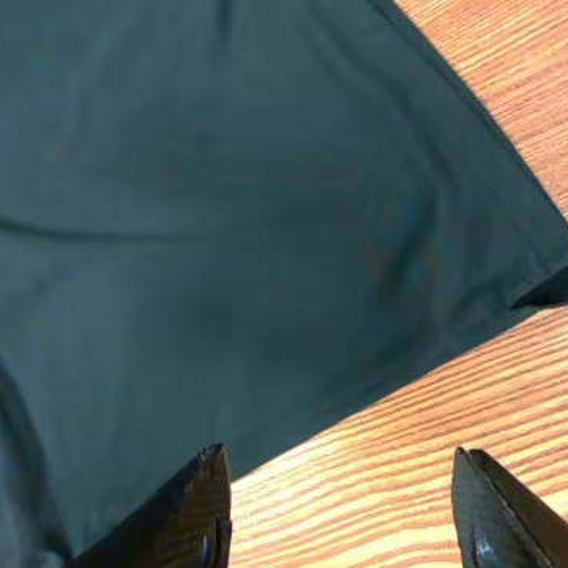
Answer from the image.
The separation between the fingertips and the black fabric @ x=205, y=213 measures 10.5 in.
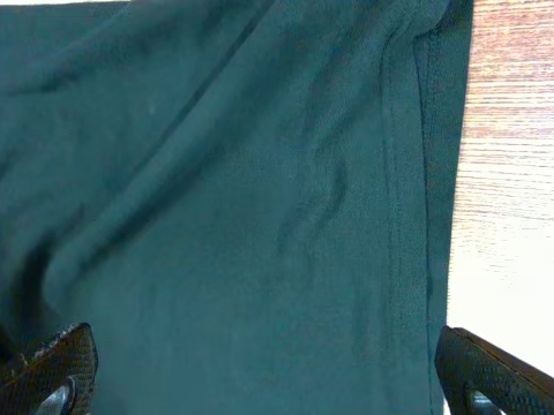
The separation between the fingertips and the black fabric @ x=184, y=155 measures 6.5 in.
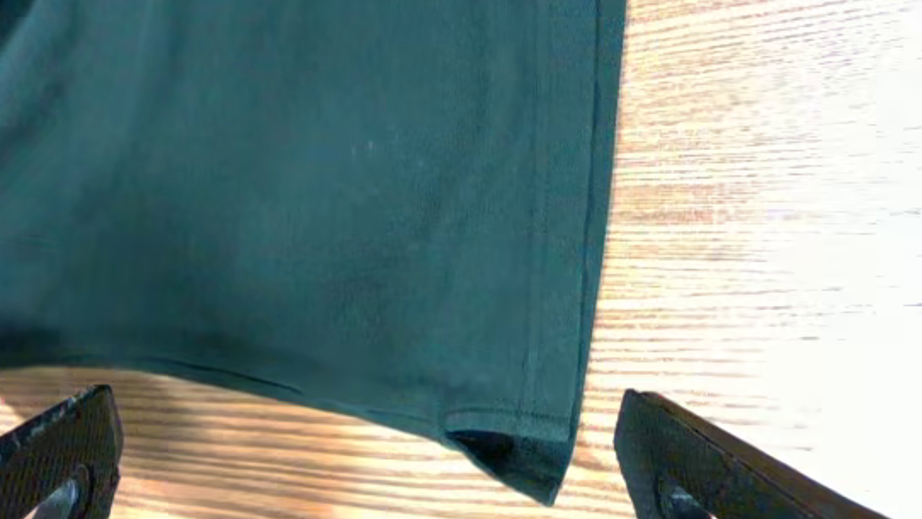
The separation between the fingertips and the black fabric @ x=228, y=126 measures 7.1 in.
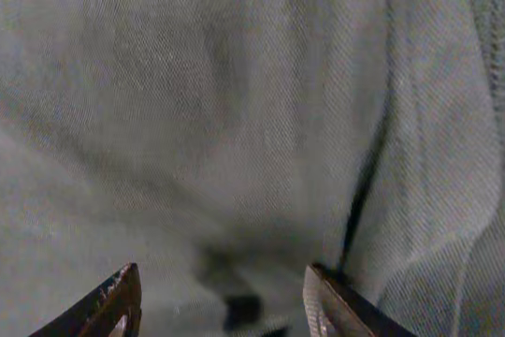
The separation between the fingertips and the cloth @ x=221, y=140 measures 1.7 in.
